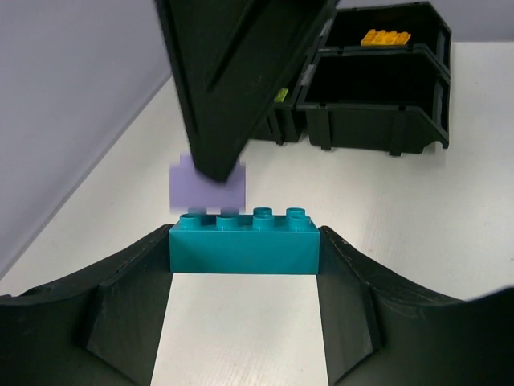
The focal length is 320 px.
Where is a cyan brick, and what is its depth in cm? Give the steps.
Pixel: (243, 249)
Endpoints: (169, 239), (319, 241)
Size in the image = sqrt((319 - 169)^2 + (241 - 239)^2) = 150 px
Real size ≈ 6.2 cm
Depth = focal length * real size / size in the image = 320 * 6.2 / 150 = 13.2 cm
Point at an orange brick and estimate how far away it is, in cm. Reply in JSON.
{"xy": [385, 37], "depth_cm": 46.6}
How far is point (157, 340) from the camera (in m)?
0.122
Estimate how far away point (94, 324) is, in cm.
7.5
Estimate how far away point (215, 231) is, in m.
0.129
